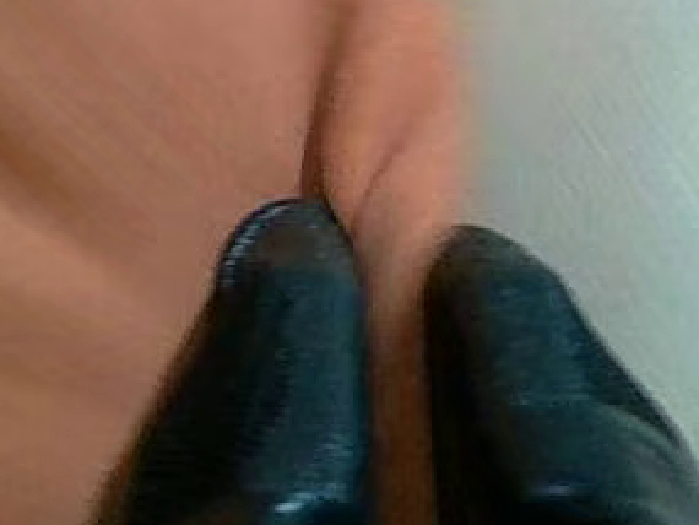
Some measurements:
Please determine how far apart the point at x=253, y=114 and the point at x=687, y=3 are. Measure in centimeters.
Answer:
9.6 centimeters.
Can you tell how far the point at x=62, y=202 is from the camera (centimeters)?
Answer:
8.9 centimeters.
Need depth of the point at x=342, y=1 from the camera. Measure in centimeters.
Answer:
10.3 centimeters.
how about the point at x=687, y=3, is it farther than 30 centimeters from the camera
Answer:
Nope.
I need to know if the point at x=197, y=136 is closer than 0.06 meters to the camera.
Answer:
Nope.
